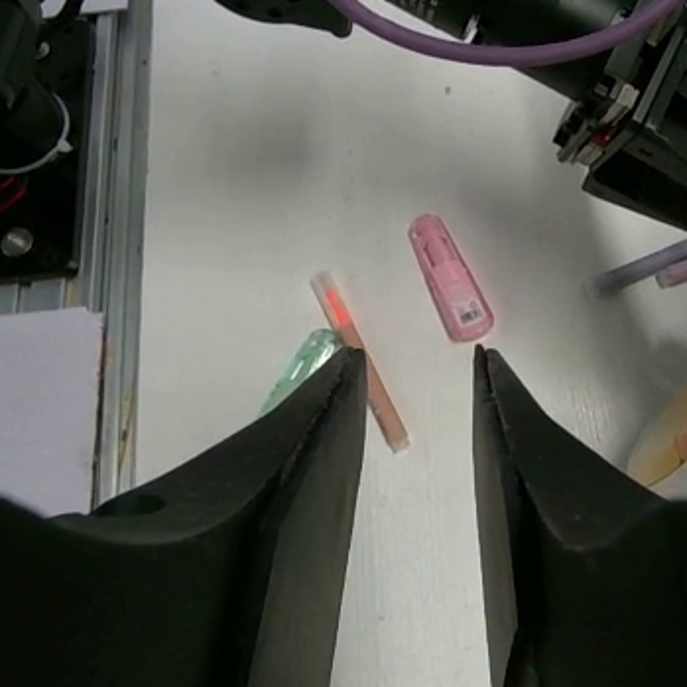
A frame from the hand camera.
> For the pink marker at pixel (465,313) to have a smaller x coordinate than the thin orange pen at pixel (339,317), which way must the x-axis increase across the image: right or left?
left
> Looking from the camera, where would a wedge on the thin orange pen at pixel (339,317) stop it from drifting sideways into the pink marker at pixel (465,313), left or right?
right
